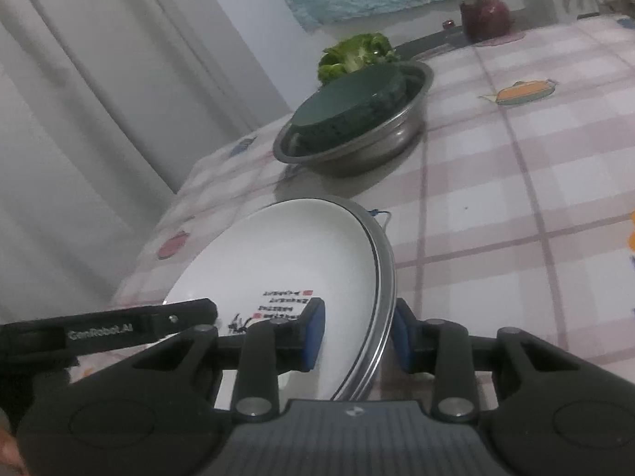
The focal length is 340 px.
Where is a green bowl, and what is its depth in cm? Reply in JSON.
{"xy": [361, 99], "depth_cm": 27.6}
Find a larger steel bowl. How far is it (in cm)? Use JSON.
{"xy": [363, 153], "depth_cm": 27.1}
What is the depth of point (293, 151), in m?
0.320
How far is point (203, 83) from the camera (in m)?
1.533
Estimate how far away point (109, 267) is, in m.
1.062
